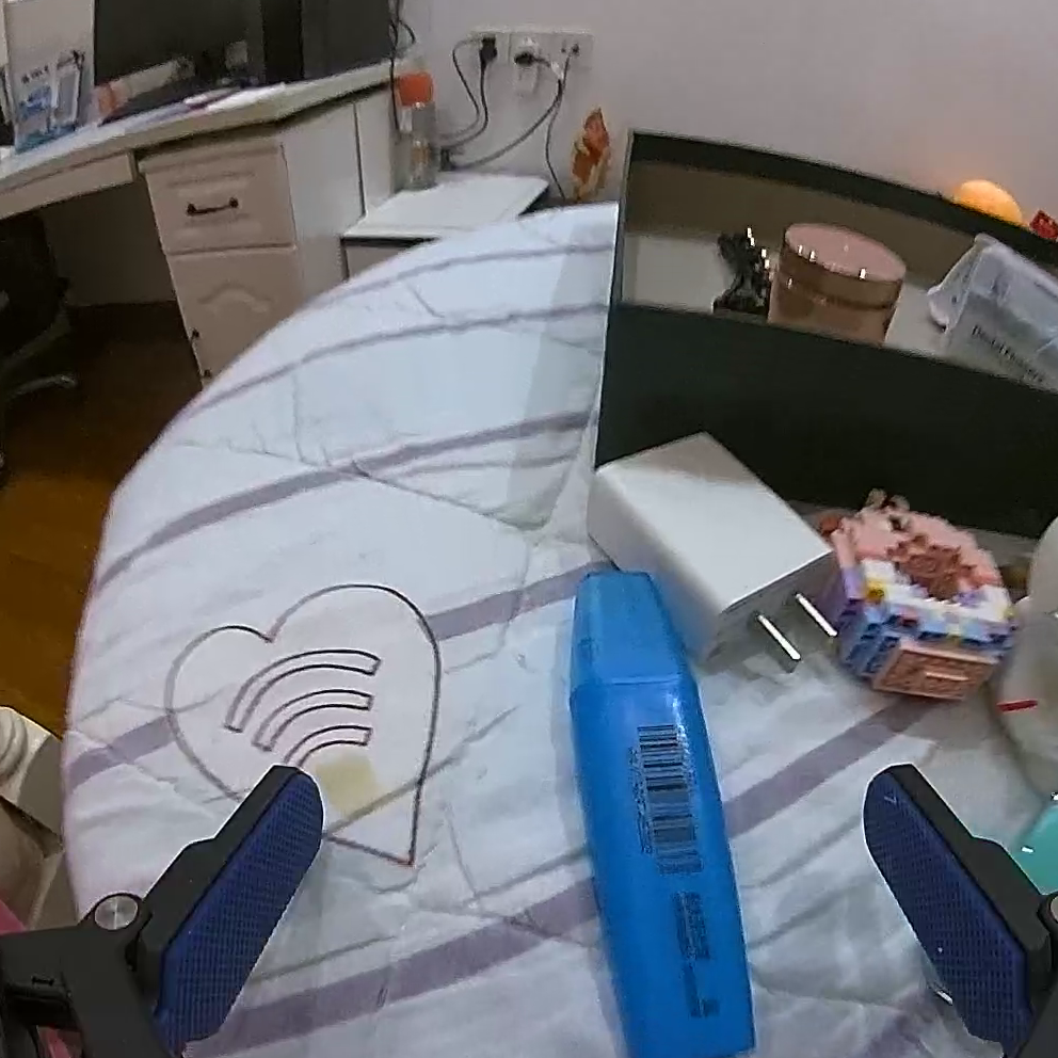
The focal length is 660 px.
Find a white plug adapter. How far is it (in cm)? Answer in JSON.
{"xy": [676, 512], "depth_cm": 15.0}
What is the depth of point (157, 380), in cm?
140.0
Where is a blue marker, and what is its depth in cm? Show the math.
Pixel: (641, 743)
Opposite edges: (587, 829), (721, 807)
Span in pixels = √((721 - 587)² + (829 - 807)²) = 136 px
Actual span ≈ 2.4 cm
Distance = focal length · actual span / span in pixels = 660 · 2.4 / 136 = 11.6 cm
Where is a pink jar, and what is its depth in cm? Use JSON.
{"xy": [836, 281], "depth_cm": 18.6}
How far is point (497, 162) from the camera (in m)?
1.203
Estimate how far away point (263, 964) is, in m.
0.094
